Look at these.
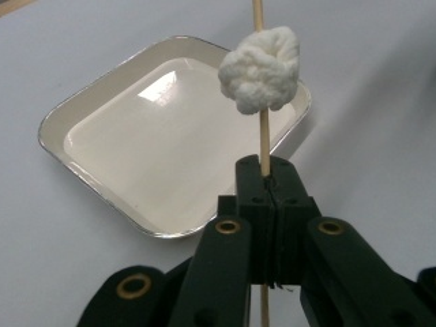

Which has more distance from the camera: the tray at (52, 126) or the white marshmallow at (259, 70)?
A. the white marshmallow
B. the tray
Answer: B
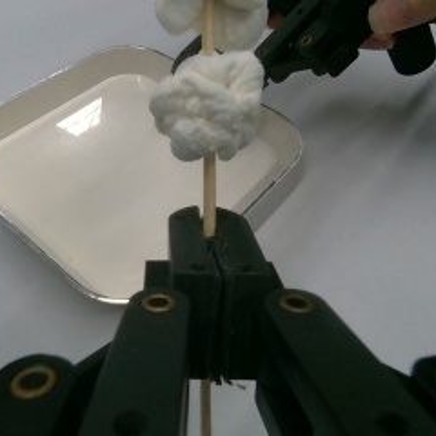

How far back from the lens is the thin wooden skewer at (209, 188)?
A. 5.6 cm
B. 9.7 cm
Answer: B
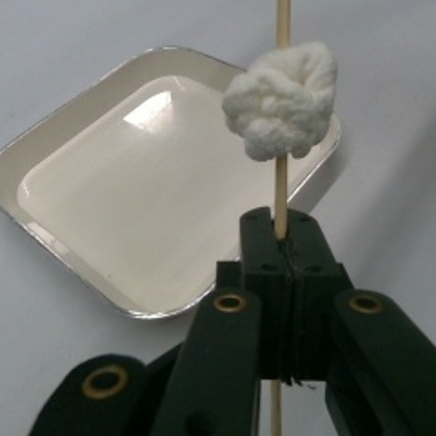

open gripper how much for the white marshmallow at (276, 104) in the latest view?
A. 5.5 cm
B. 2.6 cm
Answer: B
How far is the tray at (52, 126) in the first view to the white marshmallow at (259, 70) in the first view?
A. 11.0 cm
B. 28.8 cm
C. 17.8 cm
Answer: C
